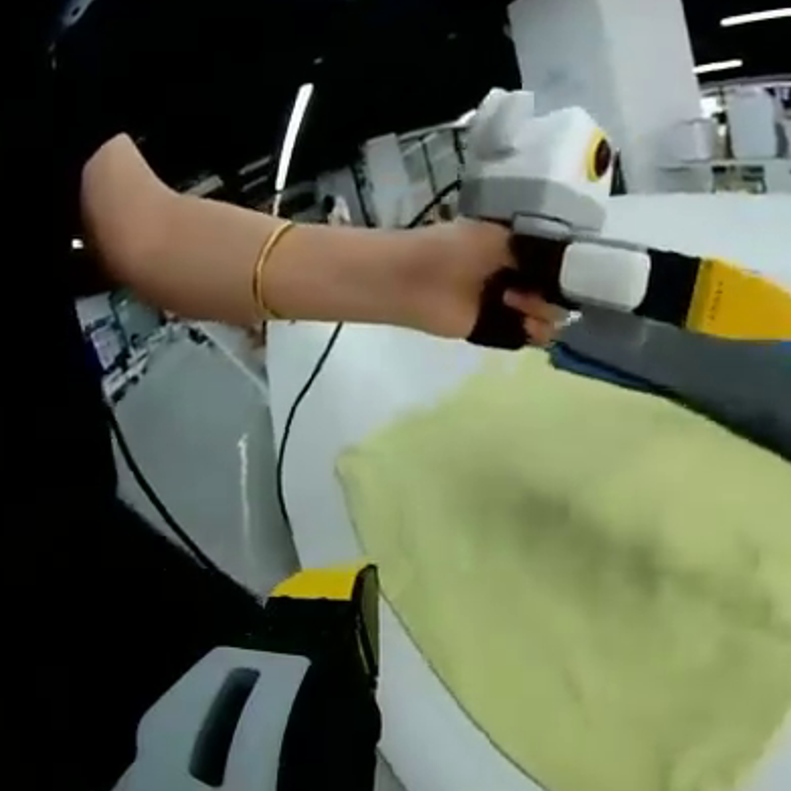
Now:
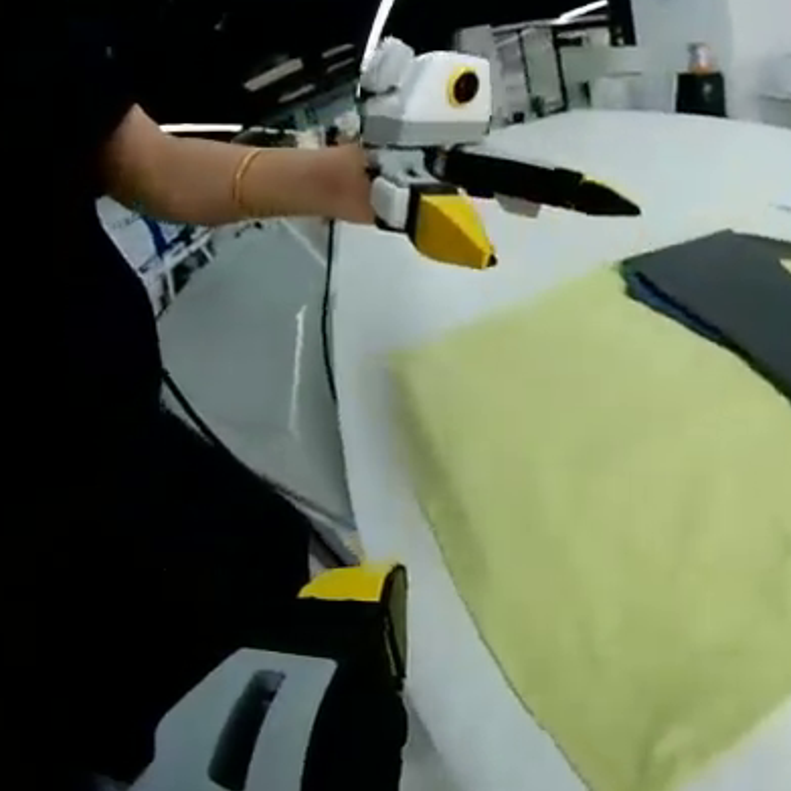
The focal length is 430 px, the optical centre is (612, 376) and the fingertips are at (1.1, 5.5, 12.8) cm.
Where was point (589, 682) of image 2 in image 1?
[581, 730]
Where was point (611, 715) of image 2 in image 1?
[613, 757]
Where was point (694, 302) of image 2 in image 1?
[618, 359]
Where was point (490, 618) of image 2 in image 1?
[467, 687]
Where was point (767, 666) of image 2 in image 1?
[766, 675]
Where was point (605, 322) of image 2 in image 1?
[538, 390]
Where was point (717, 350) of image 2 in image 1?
[646, 398]
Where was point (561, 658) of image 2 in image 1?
[546, 712]
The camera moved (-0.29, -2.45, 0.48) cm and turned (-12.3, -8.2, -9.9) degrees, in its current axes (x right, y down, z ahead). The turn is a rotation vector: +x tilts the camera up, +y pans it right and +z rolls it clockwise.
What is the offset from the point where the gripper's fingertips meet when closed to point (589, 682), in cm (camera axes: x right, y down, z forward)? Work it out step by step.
Match in image 1: (581, 730)
Lens distortion: too large to triangulate
Depth by eye ≈ 14.9 cm
Right of the camera ≈ -1.0 cm
Down from the camera ≈ 13.0 cm
Offset = (right, down, depth) - fingertips = (-1.0, 13.0, 14.9) - (1.1, 5.5, 12.8) = (-2.1, 7.5, 2.1) cm
Between the fingers? no
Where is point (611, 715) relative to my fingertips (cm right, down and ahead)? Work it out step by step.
Match in image 1: (613, 757)
Lens distortion: too large to triangulate
Depth by eye ≈ 13.7 cm
Right of the camera ≈ 0.0 cm
Down from the camera ≈ 14.0 cm
Offset = (right, down, depth) - fingertips = (0.0, 14.0, 13.7) - (1.1, 5.5, 12.8) = (-1.1, 8.5, 0.9) cm
Between the fingers? no
